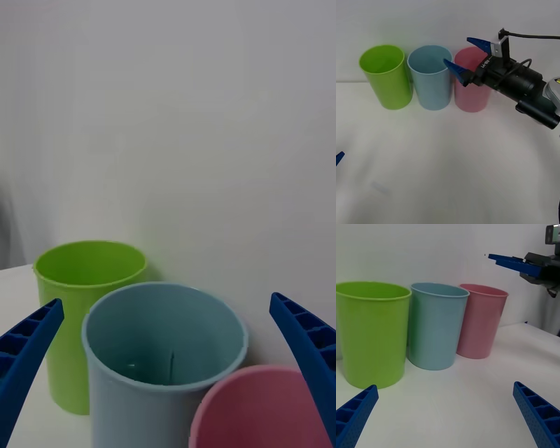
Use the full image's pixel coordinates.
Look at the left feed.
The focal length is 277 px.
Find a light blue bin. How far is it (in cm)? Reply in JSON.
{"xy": [144, 403], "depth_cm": 21.3}
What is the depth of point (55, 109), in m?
0.679
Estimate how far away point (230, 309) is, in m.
0.308
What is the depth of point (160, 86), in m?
0.380
